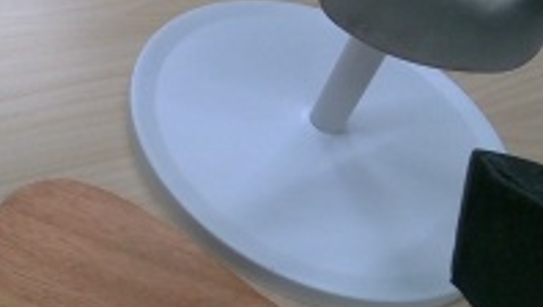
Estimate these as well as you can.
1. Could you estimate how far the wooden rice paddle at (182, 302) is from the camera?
22.6 cm
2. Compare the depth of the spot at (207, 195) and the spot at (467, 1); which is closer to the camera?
the spot at (467, 1)
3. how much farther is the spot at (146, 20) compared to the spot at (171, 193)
9.1 cm
